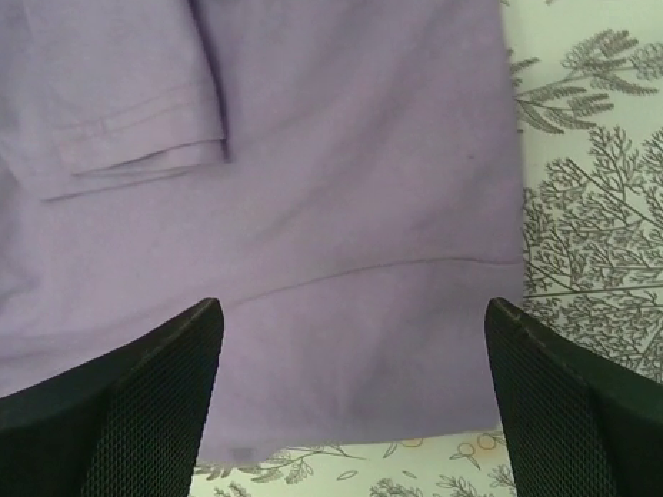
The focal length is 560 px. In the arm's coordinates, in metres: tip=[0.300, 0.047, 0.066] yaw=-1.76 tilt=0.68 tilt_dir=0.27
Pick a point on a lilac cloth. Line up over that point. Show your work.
Lilac cloth: at (282, 143)
Going straight down, the gripper lands at: (407, 253)
Offset right in the picture ≈ -0.048 m
Offset up in the picture ≈ 0.037 m
Picture right, in the arm's axes = (cos(yaw), sin(yaw)) = (cos(-1.76), sin(-1.76)) = (-0.188, -0.982)
Picture up, in the arm's axes = (-sin(yaw), cos(yaw)) = (0.982, -0.188)
Move = offset right × picture right + offset up × picture up = -0.048 × (-0.188, -0.982) + 0.037 × (0.982, -0.188) = (0.045, 0.040) m
Goal = tip + move = (0.300, 0.047) + (0.045, 0.040) = (0.345, 0.087) m
Length of the move = √(0.045² + 0.040²) = 0.060 m
Lined up already (within 0.02 m)? 0.060 ≥ 0.02, so no
